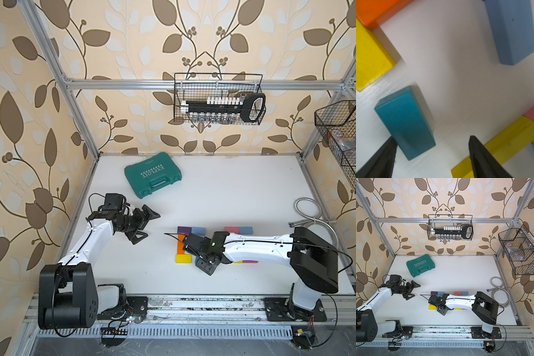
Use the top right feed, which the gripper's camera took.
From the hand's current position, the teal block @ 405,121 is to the left.
